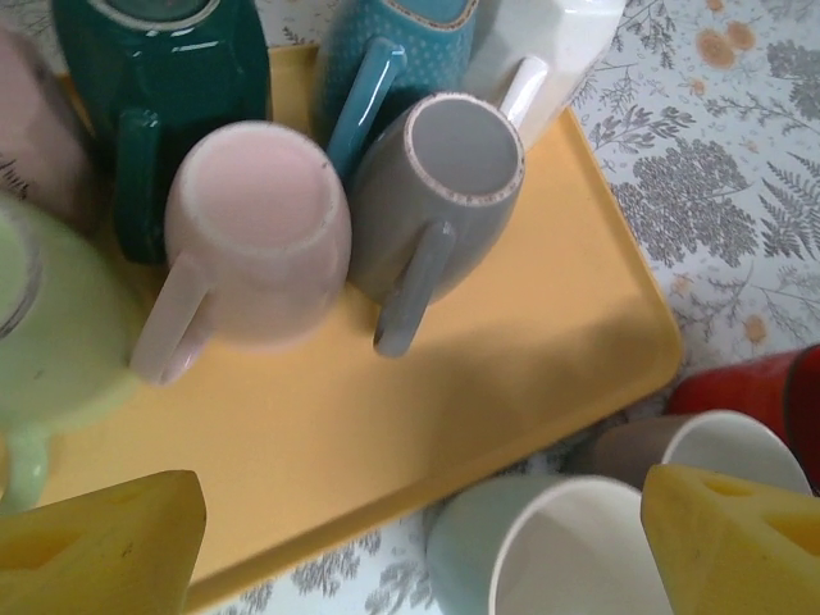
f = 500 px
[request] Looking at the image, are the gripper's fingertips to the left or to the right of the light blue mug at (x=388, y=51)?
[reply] right
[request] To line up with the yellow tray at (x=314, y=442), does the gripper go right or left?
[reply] left
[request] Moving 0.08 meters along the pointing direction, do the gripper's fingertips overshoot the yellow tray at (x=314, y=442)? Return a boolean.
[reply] false
